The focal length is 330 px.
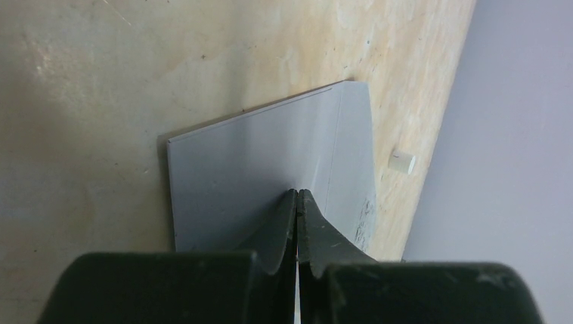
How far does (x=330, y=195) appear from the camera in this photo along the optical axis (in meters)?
0.194

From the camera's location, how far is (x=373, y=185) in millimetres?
265

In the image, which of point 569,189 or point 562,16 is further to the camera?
point 569,189

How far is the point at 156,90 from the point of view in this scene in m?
0.078

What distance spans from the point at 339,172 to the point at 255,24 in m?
0.116

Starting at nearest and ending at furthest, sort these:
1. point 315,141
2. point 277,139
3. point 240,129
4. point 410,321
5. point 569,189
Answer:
point 410,321 < point 240,129 < point 277,139 < point 315,141 < point 569,189

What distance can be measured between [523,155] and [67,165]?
729 mm

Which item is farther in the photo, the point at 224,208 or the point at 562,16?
the point at 562,16

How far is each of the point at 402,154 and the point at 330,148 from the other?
0.168m

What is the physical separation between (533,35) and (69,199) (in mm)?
735

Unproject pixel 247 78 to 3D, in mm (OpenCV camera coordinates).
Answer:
(-12, -27, 104)

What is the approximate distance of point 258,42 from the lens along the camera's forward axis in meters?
0.103

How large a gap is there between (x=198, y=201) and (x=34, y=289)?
0.043m

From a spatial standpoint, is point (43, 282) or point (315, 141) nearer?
point (43, 282)

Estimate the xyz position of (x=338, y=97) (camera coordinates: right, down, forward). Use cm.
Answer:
(2.6, -3.3, 16.6)

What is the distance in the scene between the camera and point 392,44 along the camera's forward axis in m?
0.220

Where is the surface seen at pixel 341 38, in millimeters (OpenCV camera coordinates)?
(26, -58, 152)

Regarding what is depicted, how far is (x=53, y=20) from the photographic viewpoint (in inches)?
2.24

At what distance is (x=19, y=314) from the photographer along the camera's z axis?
2.65 inches

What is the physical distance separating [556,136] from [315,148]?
0.631 metres

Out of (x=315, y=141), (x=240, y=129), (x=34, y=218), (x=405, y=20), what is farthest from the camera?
(x=405, y=20)

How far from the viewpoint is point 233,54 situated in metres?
0.096

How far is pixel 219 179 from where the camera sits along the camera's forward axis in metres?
0.106
